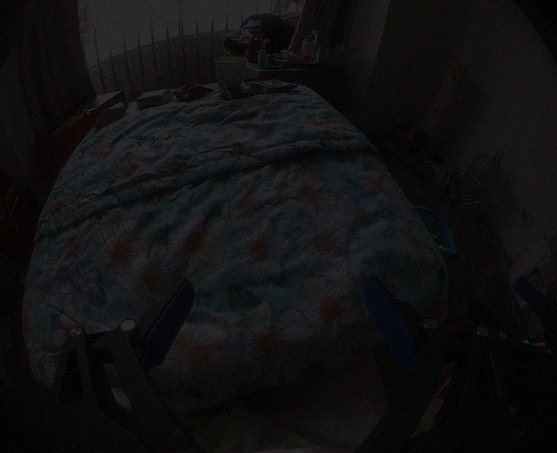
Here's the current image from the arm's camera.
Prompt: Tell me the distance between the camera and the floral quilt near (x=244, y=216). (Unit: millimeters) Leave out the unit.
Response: 229

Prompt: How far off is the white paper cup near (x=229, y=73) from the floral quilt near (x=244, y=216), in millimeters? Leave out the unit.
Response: 368

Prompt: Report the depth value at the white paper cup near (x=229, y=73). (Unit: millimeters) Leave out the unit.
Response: 385

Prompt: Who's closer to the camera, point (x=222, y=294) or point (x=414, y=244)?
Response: point (x=222, y=294)

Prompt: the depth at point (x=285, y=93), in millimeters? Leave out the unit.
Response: 424

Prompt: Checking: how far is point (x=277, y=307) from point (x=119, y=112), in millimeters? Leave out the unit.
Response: 537

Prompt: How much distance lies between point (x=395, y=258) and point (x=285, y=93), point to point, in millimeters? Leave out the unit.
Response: 411

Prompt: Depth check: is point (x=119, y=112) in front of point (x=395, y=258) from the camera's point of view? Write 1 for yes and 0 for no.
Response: 0

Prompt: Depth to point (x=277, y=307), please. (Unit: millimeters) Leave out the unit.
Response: 173

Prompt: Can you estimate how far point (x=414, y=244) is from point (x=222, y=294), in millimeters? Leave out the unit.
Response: 218

